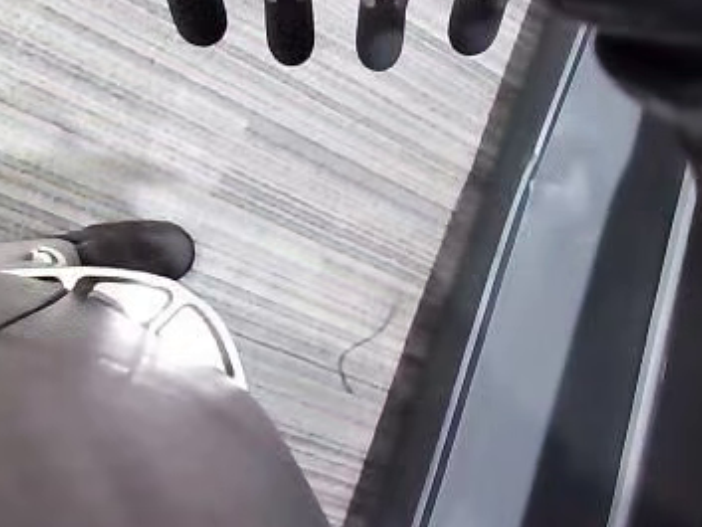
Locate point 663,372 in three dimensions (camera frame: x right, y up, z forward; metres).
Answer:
(0.316, -0.108, 0.622)

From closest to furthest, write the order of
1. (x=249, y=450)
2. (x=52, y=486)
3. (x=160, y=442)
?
(x=52, y=486) < (x=160, y=442) < (x=249, y=450)

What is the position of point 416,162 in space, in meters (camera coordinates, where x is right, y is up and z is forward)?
(0.075, 0.115, 0.669)

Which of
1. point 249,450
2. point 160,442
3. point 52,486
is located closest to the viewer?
point 52,486

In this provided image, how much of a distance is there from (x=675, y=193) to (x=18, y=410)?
25.24 inches

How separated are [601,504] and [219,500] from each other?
1.852ft

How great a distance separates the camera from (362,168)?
25.56 inches

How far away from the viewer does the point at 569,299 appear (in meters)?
0.58

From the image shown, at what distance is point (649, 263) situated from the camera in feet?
2.01

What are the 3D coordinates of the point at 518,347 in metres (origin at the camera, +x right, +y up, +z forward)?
(0.154, -0.075, 0.562)

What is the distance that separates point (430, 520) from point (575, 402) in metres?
0.18

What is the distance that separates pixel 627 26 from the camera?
63 mm

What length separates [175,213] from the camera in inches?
23.06

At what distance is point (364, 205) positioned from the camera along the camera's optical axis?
652 millimetres

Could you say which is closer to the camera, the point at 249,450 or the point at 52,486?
the point at 52,486

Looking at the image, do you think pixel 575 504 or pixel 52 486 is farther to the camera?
pixel 575 504

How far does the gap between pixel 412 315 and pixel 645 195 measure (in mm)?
272

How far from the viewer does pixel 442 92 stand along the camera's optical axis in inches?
26.66

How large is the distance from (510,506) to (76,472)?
0.52m

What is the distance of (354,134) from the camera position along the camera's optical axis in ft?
2.11

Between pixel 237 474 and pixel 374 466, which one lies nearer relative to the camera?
pixel 237 474

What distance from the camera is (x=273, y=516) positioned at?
14.8 centimetres

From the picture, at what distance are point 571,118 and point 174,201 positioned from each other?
0.40m
